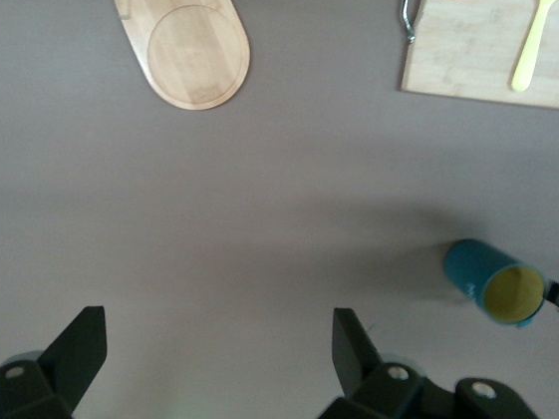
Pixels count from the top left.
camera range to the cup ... 51.6 centimeters
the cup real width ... 7.7 centimeters
